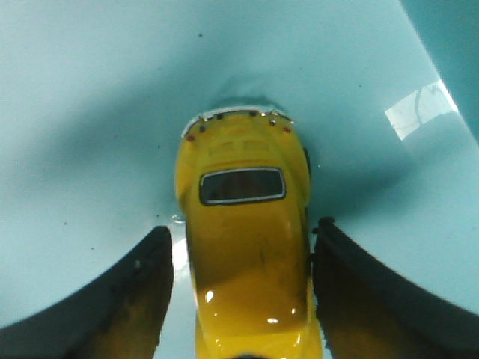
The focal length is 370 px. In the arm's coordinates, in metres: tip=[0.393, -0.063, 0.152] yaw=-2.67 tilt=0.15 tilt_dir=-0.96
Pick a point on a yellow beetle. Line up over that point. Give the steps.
Yellow beetle: at (243, 183)
Spot straight below the gripper: (238, 269)
Offset right in the image ≈ 0.000 m
Offset up in the image ≈ 0.028 m
Image right, in the arm's axes = (cos(yaw), sin(yaw)) = (cos(-2.67), sin(-2.67)) = (-0.891, -0.454)
Image up, in the arm's axes = (-sin(yaw), cos(yaw)) = (0.454, -0.891)
Move = offset right × image right + offset up × image up = 0.000 × (-0.891, -0.454) + 0.028 × (0.454, -0.891) = (0.013, -0.025) m
Goal = tip + move = (0.393, -0.063) + (0.013, -0.025) = (0.406, -0.088) m
Length of the move = √(0.013² + (-0.025)²) = 0.028 m
Lined up already (within 0.02 m)? 0.028 ≥ 0.02, so no
